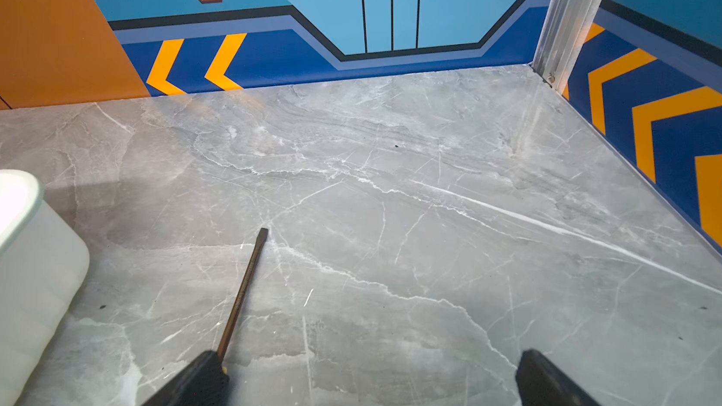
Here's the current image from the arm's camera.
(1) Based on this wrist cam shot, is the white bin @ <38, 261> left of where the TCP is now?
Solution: Yes.
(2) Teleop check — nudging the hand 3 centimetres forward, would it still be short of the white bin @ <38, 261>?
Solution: Yes.
